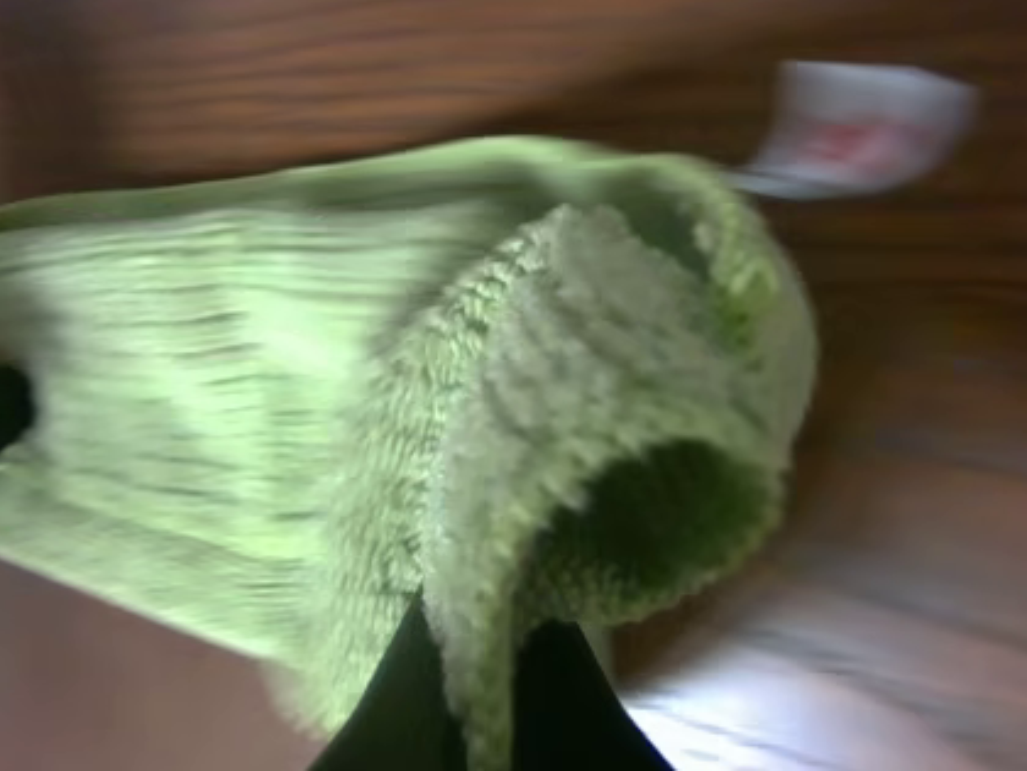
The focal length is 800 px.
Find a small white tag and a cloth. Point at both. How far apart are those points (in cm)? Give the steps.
Small white tag: at (871, 118), depth ≈ 11.7 cm
Cloth: at (421, 370), depth ≈ 16.3 cm
Offset across the image ≈ 8.1 cm
Depth offset = 16.3 - 11.7 = 4.6 cm
Distance = sqrt(offset across the image^2 + depth offset^2) = sqrt(8.1^2 + 4.6^2) = 9.3 cm
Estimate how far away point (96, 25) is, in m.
0.215
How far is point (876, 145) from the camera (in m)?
0.117
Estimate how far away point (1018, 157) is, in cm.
10.8
